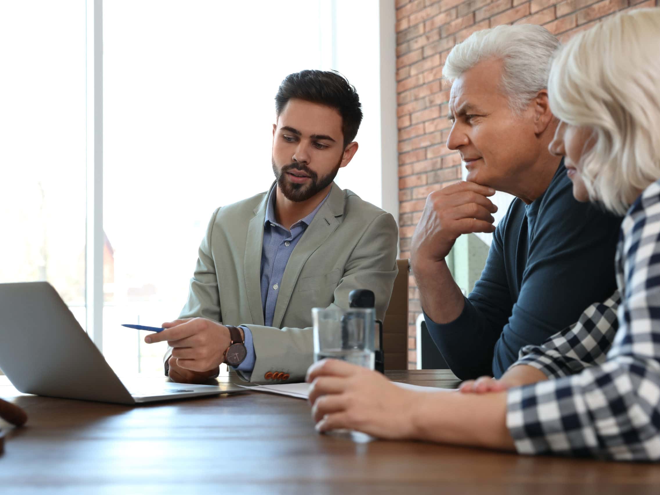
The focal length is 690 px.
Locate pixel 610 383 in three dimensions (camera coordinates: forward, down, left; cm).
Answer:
(70, 14, -28)

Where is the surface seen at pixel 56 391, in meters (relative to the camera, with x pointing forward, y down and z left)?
(1.23, 0.25, 0.48)

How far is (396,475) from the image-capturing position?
666 millimetres

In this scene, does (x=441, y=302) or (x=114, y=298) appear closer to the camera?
(x=441, y=302)

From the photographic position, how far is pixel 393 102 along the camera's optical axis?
5.07m

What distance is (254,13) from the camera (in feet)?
16.4

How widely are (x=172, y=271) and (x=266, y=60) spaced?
1689 millimetres

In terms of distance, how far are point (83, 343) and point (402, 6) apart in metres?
4.48

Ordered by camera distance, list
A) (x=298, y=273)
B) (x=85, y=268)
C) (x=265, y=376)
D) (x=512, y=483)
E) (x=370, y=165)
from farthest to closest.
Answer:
(x=370, y=165) > (x=85, y=268) > (x=298, y=273) > (x=265, y=376) > (x=512, y=483)

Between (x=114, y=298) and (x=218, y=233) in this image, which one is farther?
(x=114, y=298)

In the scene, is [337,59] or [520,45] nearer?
[520,45]

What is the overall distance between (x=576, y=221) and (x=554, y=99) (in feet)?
1.33

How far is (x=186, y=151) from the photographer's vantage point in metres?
4.67

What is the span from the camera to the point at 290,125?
6.58ft

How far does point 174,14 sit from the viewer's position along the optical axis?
4.71m

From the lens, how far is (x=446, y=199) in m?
1.57

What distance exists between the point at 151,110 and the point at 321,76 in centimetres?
280

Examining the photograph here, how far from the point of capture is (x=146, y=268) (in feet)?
14.8

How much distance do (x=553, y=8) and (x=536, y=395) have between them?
354 cm

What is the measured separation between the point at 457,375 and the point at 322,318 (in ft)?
2.49

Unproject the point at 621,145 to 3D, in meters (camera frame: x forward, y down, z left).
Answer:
(0.90, -0.13, -0.38)

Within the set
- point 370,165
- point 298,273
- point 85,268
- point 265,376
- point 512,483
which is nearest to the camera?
point 512,483

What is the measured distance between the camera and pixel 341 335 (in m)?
0.92
